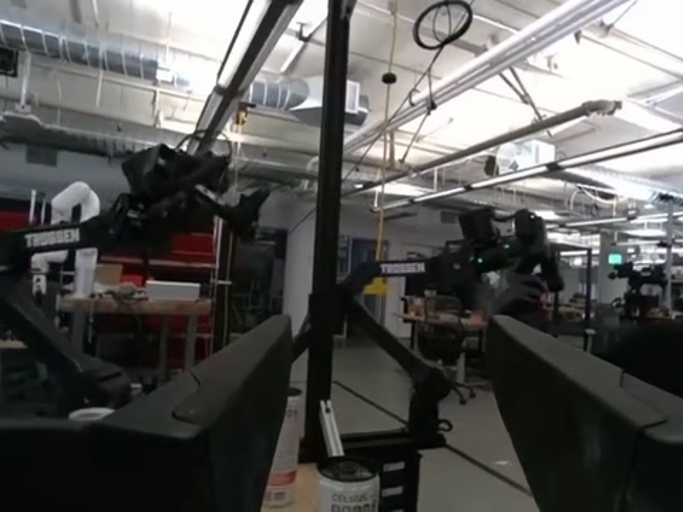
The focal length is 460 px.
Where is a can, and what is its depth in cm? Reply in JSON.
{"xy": [347, 477], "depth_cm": 38.5}
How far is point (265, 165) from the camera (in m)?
5.181
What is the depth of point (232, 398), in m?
0.066
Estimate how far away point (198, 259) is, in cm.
431.6
